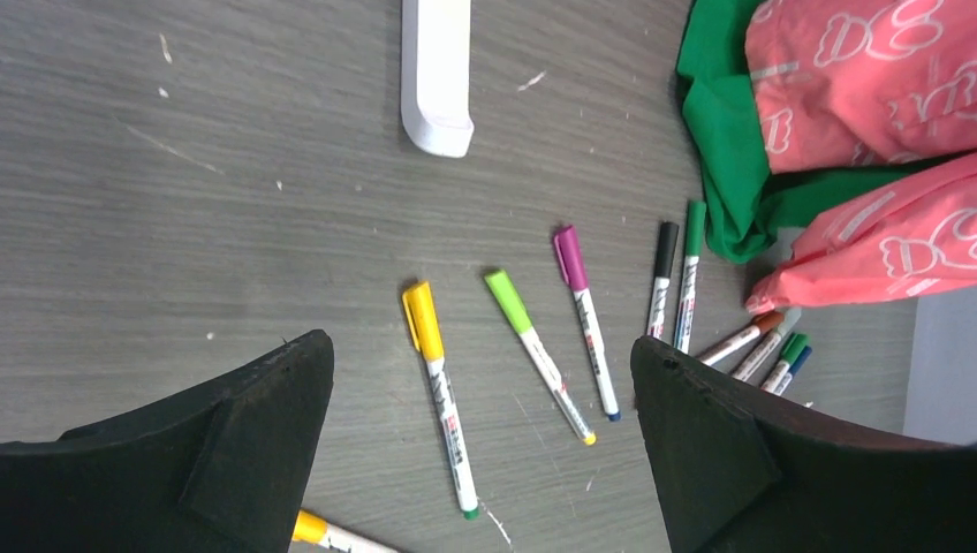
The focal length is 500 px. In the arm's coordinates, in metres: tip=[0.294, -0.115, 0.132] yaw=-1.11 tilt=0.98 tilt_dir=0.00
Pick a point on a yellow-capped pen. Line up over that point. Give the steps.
Yellow-capped pen: pixel (313, 530)
Going straight down, the gripper lands at: (351, 309)
Offset right in the picture ≈ -0.021 m
Offset up in the picture ≈ -0.105 m
Picture right, in the arm's axes = (cos(yaw), sin(yaw)) = (cos(-1.11), sin(-1.11)) = (0.445, -0.896)
Picture up, in the arm's axes = (-sin(yaw), cos(yaw)) = (0.896, 0.445)
Move = offset right × picture right + offset up × picture up = -0.021 × (0.445, -0.896) + (-0.105) × (0.896, 0.445) = (-0.103, -0.028) m
New position = tip + move = (0.294, -0.115) + (-0.103, -0.028) = (0.191, -0.143) m
Length of the move = √((-0.103)² + (-0.028)²) = 0.107 m
Lined up before moving (within 0.02 m)? 0.107 ≥ 0.02, so no
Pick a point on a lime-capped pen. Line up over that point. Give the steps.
Lime-capped pen: pixel (497, 279)
Going straight down, the gripper lands at: (351, 309)
Offset right in the picture ≈ 0.080 m
Offset up in the picture ≈ 0.014 m
Picture right, in the arm's axes = (cos(yaw), sin(yaw)) = (cos(-1.11), sin(-1.11)) = (0.445, -0.896)
Picture up, in the arm's axes = (-sin(yaw), cos(yaw)) = (0.896, 0.445)
Move = offset right × picture right + offset up × picture up = 0.080 × (0.445, -0.896) + 0.014 × (0.896, 0.445) = (0.048, -0.065) m
New position = tip + move = (0.294, -0.115) + (0.048, -0.065) = (0.342, -0.180) m
Length of the move = √(0.048² + (-0.065)²) = 0.081 m
Lined up before moving (within 0.02 m)? 0.081 ≥ 0.02, so no
